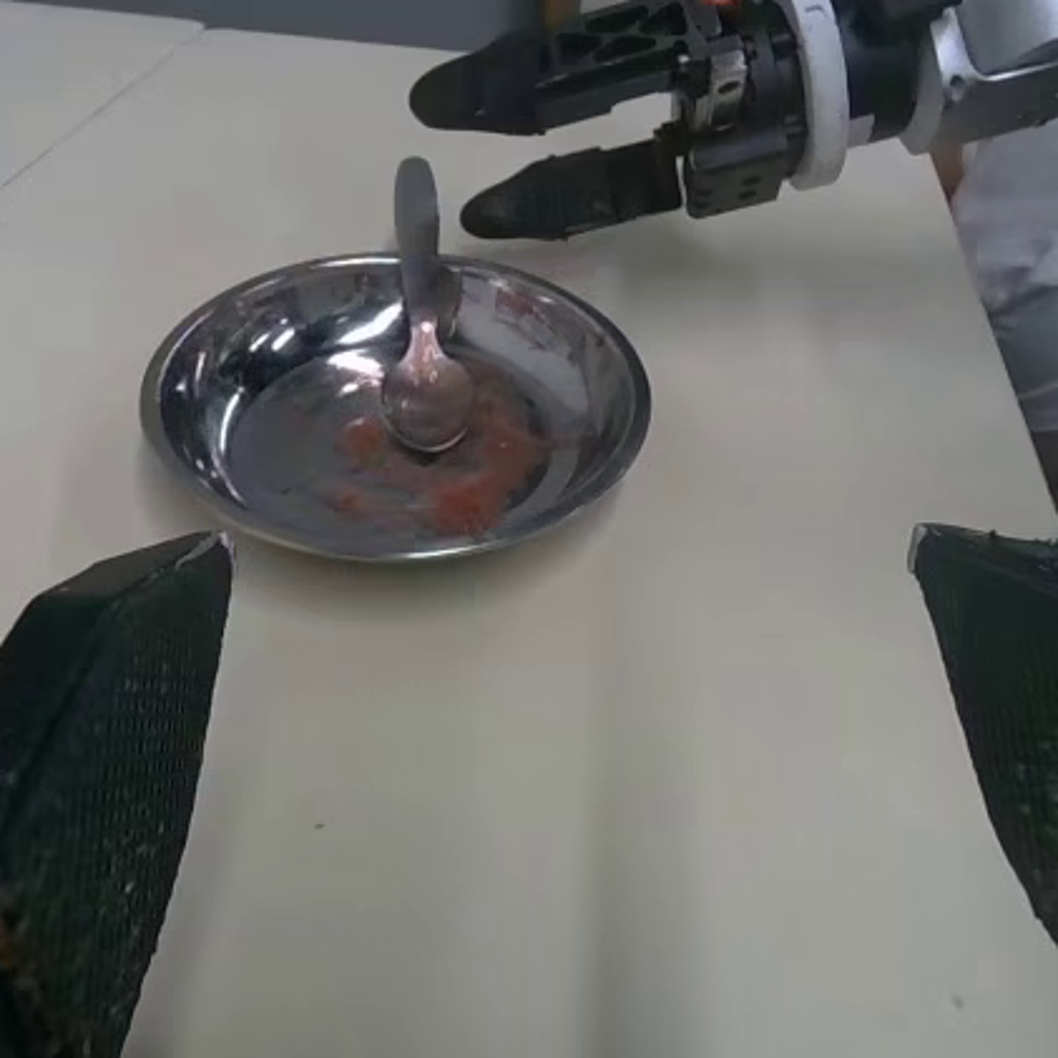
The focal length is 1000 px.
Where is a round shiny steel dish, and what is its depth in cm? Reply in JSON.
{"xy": [262, 415], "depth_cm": 29.0}
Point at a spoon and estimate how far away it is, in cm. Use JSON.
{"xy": [430, 390], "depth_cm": 29.0}
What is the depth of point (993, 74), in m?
0.273
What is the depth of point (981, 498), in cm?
28.8
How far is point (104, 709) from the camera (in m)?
0.070
